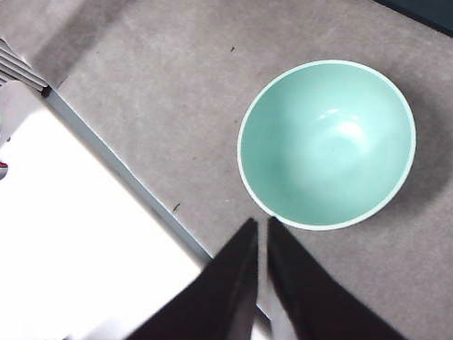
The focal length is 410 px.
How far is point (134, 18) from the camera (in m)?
0.463
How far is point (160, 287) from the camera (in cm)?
33.9
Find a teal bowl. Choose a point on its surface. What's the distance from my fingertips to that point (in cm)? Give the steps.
Where the fingertips would meet: at (263, 230), depth ≈ 12.3 cm
Teal bowl: at (327, 141), depth ≈ 33.1 cm
Forward = object depth - fingertip depth = 33.1 - 12.3 = 20.8 cm
Right of the fingertips ≈ 5.3 cm
Down from the fingertips ≈ -2.2 cm
Total distance = sqrt(forward^2 + right^2 + down^2) = sqrt(20.8^2 + 5.3^2 + (-2.2)^2) = 21.6 cm
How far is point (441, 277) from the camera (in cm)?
27.1
